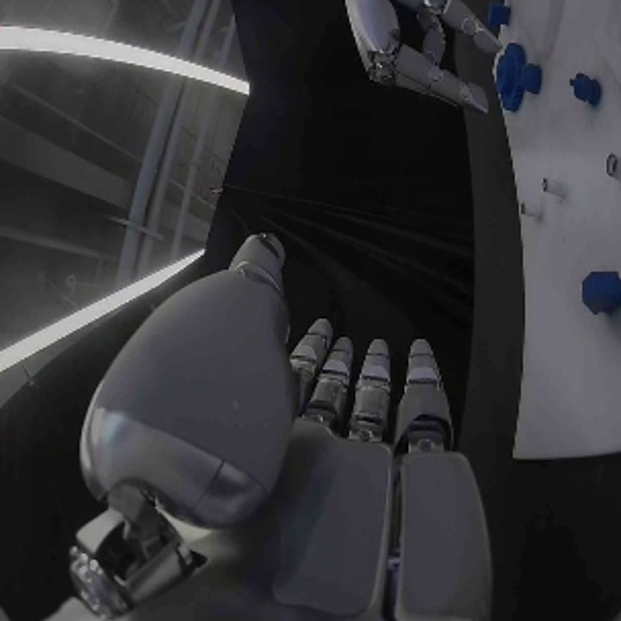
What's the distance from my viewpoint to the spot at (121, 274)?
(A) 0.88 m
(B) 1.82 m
(B)

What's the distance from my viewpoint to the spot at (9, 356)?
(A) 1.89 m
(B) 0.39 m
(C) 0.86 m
(C)

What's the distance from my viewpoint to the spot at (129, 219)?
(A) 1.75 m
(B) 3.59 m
(A)

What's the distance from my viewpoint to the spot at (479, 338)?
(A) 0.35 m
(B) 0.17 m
(A)

